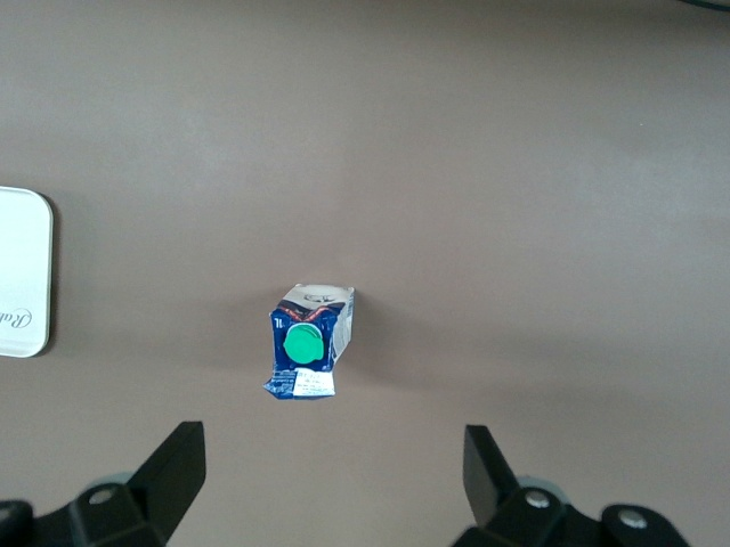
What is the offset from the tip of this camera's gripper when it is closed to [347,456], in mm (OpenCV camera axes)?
(-17, 188, 437)

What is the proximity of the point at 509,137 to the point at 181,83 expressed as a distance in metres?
0.410

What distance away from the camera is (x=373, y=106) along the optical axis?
54.0cm

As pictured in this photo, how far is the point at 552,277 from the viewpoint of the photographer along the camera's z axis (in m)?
0.561

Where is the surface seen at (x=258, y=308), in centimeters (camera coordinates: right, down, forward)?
(-14.3, 4.3, 57.7)

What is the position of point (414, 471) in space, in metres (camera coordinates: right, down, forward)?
(0.064, 0.268, 0.600)

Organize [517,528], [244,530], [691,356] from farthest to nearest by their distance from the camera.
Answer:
[244,530] > [691,356] > [517,528]

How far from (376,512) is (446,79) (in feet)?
1.901

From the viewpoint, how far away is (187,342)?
585 mm

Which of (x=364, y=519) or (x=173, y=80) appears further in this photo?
(x=364, y=519)

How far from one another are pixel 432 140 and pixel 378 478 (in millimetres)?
453

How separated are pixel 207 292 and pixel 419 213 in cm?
29.3

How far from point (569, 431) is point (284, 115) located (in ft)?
1.816

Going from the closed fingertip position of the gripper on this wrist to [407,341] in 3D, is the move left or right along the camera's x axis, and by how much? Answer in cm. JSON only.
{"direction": "right", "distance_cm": 6.3}

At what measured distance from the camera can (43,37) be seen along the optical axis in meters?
0.539

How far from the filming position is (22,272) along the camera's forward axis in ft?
1.879

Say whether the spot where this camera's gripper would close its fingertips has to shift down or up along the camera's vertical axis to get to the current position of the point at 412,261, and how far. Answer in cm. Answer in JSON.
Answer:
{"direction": "up", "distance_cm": 7.7}

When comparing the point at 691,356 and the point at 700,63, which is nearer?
the point at 700,63

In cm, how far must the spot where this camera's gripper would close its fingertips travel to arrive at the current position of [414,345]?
42.1

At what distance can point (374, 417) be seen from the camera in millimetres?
592

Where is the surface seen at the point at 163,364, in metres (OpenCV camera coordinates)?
(-0.274, 0.120, 0.590)

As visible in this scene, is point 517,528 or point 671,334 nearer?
point 517,528

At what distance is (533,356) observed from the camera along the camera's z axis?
57.5cm

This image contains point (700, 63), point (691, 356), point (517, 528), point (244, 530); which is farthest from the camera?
point (244, 530)

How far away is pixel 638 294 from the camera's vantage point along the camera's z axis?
56.1 centimetres

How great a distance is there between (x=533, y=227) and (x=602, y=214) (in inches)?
3.46

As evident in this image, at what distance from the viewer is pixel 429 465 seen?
599mm
